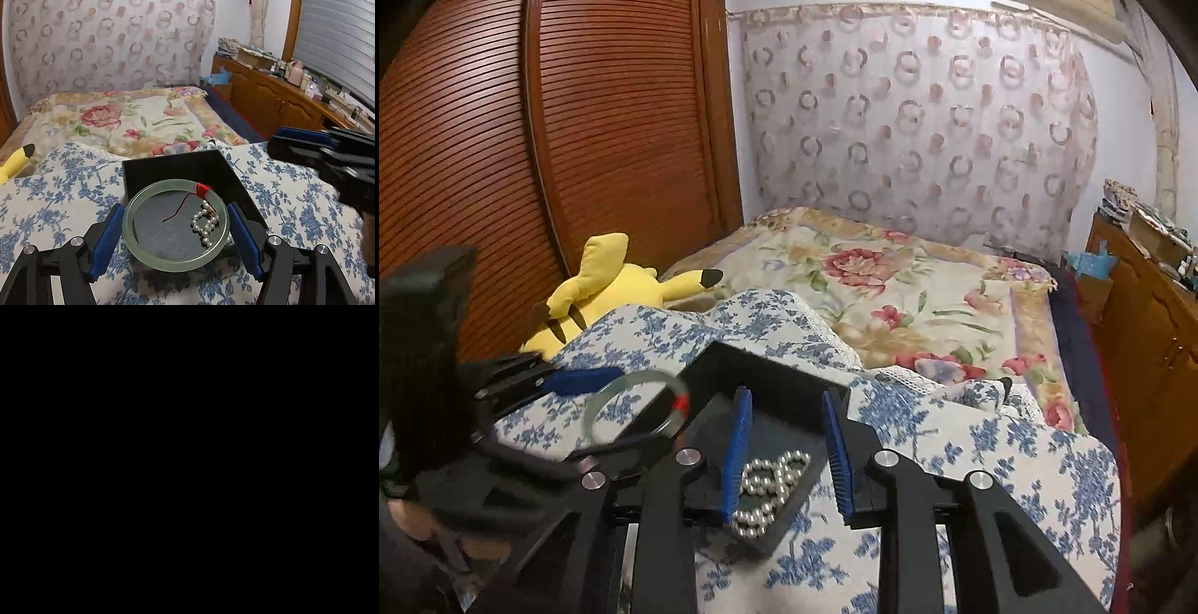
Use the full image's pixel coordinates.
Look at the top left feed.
- more distant of the bed at x=142, y=117 / the black box at x=176, y=165: the bed
- distance from camera to the spot at pixel x=46, y=110: 0.851 metres
- estimated depth of the spot at pixel x=324, y=175: 0.086 metres
- the spot at pixel x=227, y=62 depth from viewpoint: 1.828 metres
